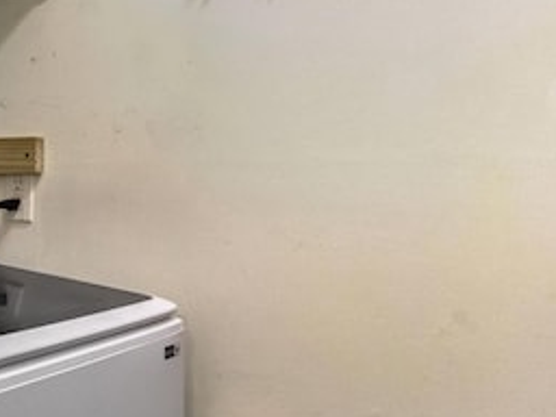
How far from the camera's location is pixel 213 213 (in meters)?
1.27

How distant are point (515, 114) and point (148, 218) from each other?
0.75 m

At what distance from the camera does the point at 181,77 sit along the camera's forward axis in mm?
1313

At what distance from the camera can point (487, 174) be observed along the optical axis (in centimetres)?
105

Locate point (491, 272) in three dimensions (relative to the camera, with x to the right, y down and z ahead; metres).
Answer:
(0.38, 0.11, 1.04)

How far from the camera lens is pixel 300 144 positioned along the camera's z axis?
1200mm

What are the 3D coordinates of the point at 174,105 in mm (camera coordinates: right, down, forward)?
(-188, -200, 1315)

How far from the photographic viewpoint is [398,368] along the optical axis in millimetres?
1098

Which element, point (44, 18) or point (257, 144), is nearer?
point (257, 144)

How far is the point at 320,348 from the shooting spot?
1.16 m

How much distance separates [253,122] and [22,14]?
0.58 metres

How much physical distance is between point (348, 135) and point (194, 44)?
0.37 metres

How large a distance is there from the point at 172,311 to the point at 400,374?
0.42 m

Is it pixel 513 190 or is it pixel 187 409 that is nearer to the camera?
pixel 513 190

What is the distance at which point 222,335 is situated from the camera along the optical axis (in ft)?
4.07

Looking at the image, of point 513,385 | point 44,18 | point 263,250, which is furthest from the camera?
point 44,18

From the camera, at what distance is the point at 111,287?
1300mm

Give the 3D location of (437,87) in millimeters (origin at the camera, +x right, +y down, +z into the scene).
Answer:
(292, -219, 1096)

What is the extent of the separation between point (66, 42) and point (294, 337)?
77cm

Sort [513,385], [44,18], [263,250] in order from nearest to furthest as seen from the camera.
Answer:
[513,385], [263,250], [44,18]

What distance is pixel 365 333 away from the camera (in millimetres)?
1126

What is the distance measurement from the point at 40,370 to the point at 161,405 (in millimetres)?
286
